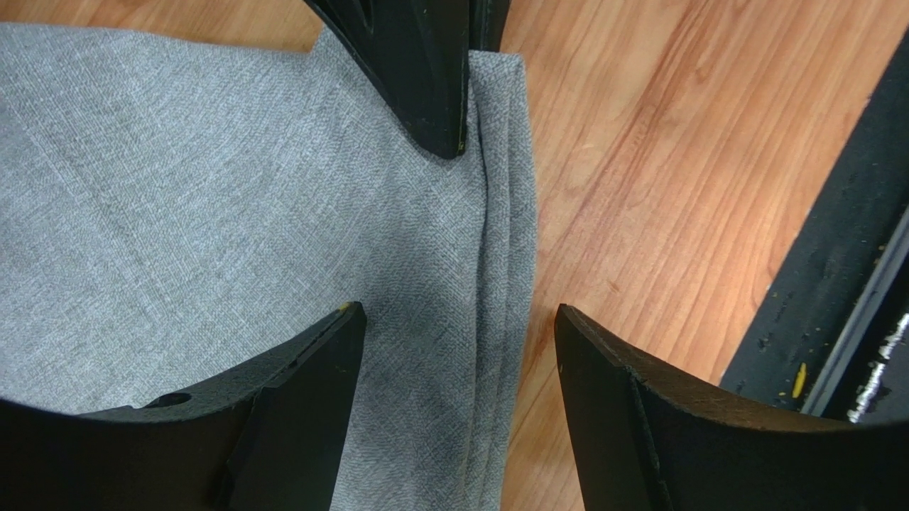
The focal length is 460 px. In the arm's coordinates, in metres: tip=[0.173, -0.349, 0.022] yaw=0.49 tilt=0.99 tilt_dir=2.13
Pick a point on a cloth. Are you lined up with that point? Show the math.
Cloth: at (229, 201)
Going straight down, the gripper lands at: (458, 318)
Error right in the picture ≈ -0.088 m
Error up in the picture ≈ 0.043 m
Picture right, in the arm's axes = (cos(yaw), sin(yaw)) = (cos(0.49), sin(0.49)) = (0.882, 0.471)
Picture up, in the arm's axes = (-sin(yaw), cos(yaw)) = (-0.471, 0.882)
Move = error right * picture right + error up * picture up = -0.088 * (0.882, 0.471) + 0.043 * (-0.471, 0.882) = (-0.098, -0.004) m
New position = tip + move = (0.173, -0.349) + (-0.098, -0.004) = (0.075, -0.353) m
Distance to move = sqrt((-0.098)^2 + (-0.004)^2) = 0.098 m
Lined up (within 0.02 m)? 0.098 >= 0.02, so no
